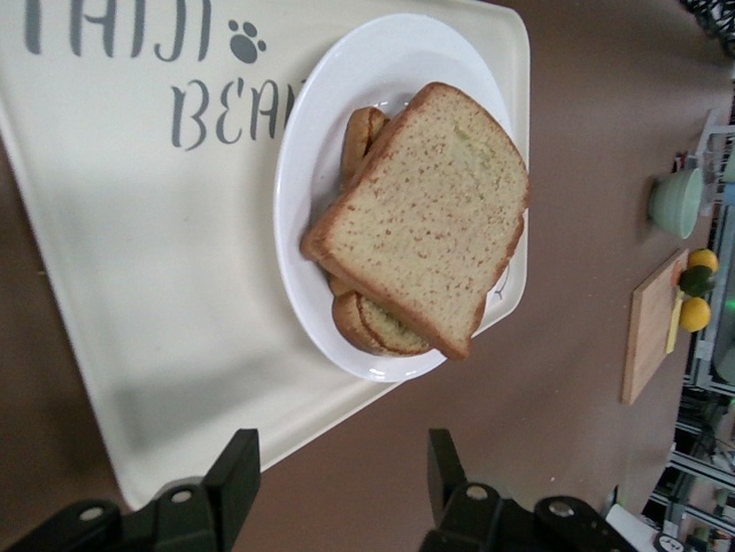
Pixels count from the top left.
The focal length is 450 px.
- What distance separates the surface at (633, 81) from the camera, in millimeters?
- 611 mm
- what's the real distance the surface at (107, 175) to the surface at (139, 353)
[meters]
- 0.08 m
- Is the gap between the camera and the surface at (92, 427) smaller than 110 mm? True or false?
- false
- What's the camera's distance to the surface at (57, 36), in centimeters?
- 17 cm
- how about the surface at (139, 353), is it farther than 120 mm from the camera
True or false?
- true
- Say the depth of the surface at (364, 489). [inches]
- 13 in
